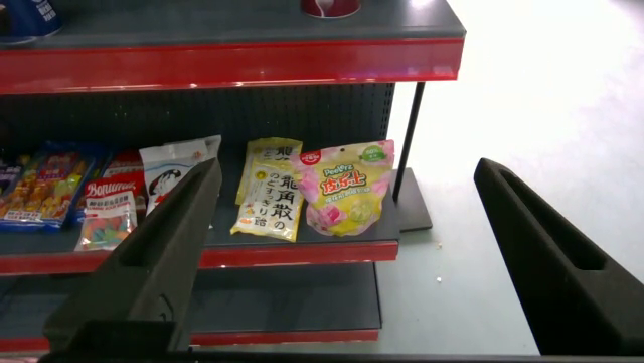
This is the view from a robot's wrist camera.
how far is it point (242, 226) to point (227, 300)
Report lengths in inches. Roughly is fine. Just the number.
18
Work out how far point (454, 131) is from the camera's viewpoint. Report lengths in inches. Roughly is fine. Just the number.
64
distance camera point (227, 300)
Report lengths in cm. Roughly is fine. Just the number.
102
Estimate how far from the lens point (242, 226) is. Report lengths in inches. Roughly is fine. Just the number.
26
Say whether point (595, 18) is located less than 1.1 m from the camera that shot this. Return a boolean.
false
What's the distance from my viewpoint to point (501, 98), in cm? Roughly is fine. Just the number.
173
